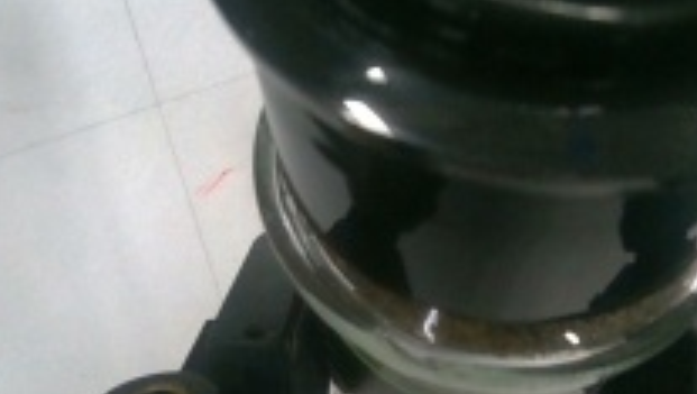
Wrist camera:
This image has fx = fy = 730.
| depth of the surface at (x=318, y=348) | 9.1 centimetres |
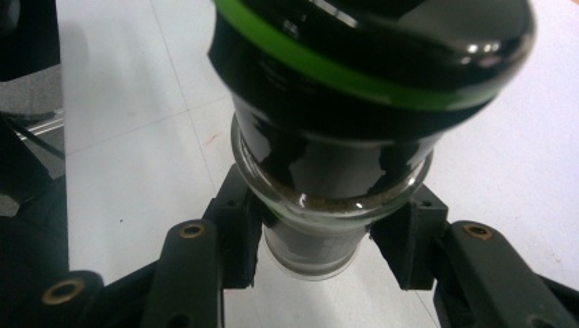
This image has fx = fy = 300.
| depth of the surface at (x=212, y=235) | 6.9 centimetres |
